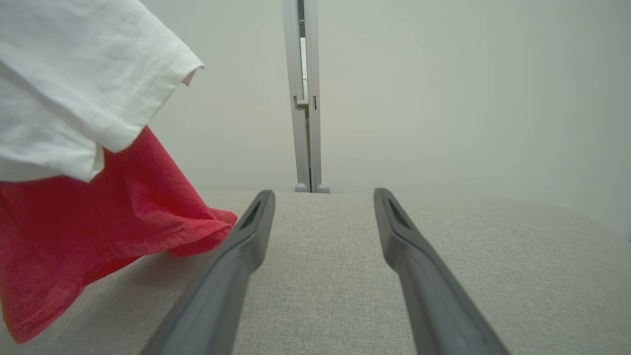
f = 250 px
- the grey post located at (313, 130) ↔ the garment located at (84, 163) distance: 60.1 cm
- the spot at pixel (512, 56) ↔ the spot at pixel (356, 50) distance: 35.1 cm
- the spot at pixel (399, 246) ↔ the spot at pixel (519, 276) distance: 27.8 cm
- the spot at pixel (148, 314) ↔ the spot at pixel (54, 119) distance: 20.0 cm
